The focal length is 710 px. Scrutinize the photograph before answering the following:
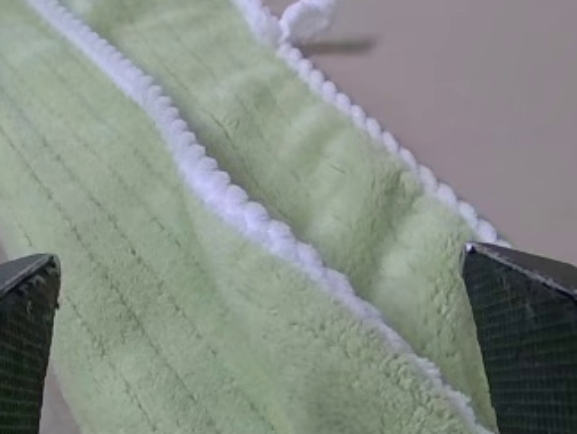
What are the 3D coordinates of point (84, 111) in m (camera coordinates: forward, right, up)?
(0.262, -0.077, 0.040)

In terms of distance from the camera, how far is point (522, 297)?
3.51 inches

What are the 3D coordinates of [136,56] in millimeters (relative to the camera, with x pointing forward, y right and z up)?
(298, -65, 69)

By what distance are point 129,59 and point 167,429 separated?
17.8 centimetres

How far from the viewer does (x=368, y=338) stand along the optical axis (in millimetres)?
156

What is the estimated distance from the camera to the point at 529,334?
0.287 ft

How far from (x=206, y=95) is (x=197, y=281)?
10.2 cm

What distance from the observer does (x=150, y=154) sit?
23.7cm

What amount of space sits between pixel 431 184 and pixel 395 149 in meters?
0.021

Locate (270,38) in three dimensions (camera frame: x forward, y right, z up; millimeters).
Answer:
(296, -8, 74)

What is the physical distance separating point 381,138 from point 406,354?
0.361ft

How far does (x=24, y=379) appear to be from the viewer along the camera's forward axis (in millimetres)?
82

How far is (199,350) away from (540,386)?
0.108m

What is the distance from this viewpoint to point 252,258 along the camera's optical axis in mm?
183

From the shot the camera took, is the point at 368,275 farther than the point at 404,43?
No

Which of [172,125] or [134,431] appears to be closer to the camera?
[134,431]

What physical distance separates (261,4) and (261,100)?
0.229ft

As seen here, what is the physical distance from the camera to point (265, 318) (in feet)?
0.566

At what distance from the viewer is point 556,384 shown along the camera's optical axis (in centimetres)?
8.1

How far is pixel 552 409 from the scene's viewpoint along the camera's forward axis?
8.1cm

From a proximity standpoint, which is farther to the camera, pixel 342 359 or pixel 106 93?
pixel 106 93
